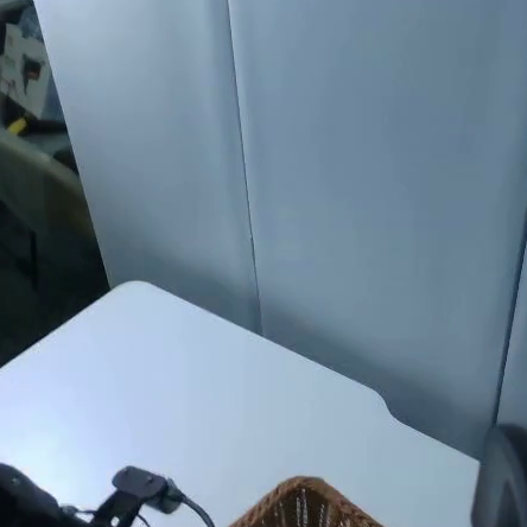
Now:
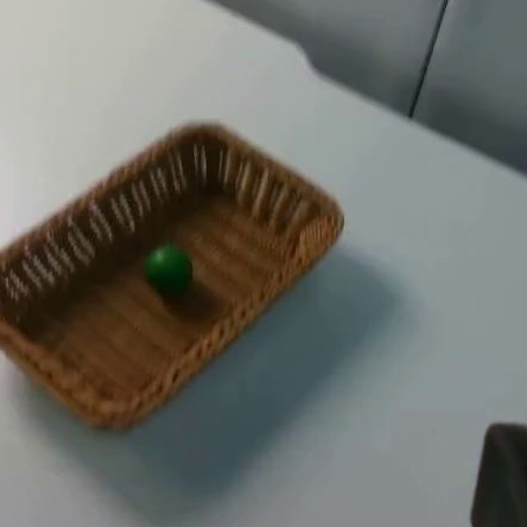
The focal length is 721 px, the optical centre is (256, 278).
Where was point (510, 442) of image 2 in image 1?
on the gripper
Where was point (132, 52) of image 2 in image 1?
[235, 404]
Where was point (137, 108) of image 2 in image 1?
[241, 459]
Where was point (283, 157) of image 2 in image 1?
[376, 500]
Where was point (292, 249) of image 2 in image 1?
out of view
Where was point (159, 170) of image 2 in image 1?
out of view
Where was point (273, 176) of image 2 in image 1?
out of view
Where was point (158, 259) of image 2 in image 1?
out of view
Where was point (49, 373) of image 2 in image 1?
out of view
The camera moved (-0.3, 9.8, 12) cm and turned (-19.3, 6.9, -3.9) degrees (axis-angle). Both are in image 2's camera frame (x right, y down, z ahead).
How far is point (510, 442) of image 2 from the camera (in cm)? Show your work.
Same point in image 1: it moves with the camera, so can't triangulate
Depth ≈ 10.9 cm
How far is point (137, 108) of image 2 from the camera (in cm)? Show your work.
Same point in image 1: (241, 459)
Lens distortion: small
Without the rotation = (241, 459) rotated by (19.3, -6.9, 3.9) degrees = (150, 208)
Disparity in y = 208 − 108 = 100 px
Pixels from centre = 208 − 278 = -70 px
Depth = (focal length × move down − pixels from centre × move ahead) ÷ disparity = (721 × 9.8 − (-70) × 12) ÷ 100 = (7065.8 − (-840)) ÷ 100 = 7905.8 ÷ 100 = 79.1 cm
